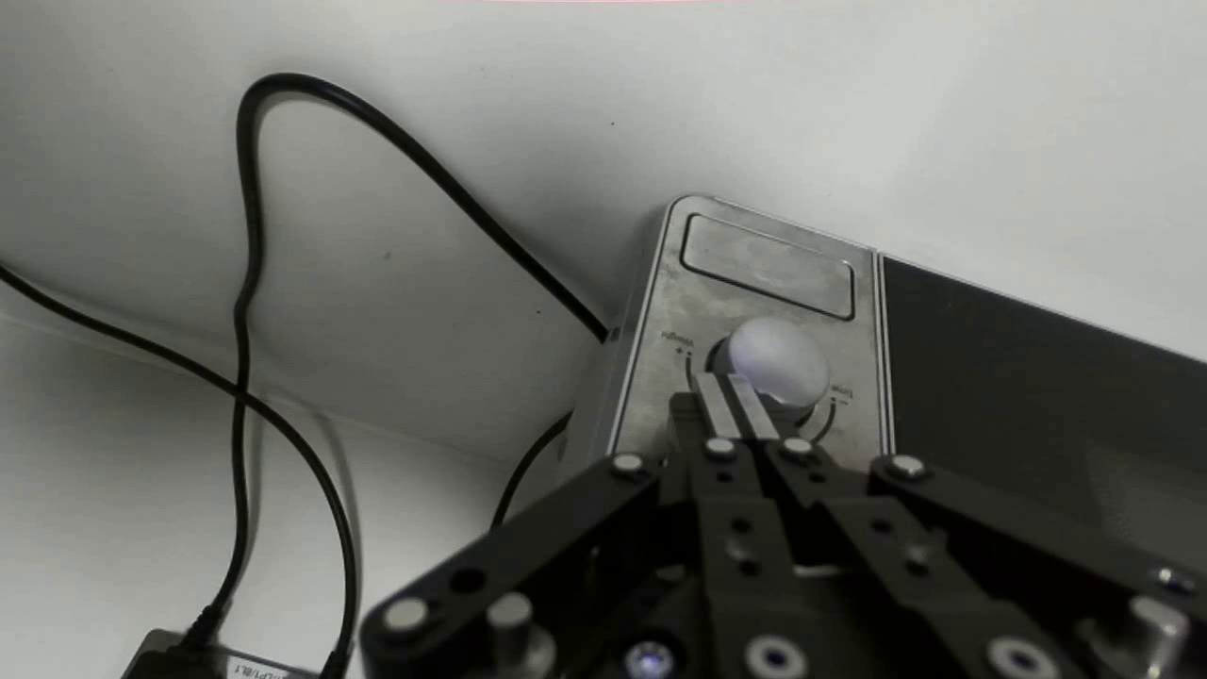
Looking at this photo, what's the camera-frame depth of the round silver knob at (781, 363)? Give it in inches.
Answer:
7.0in
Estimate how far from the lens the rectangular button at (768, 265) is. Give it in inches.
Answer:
8.5in
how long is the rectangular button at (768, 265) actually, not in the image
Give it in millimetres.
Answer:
60mm
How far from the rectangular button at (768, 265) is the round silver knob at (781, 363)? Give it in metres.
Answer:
0.049m
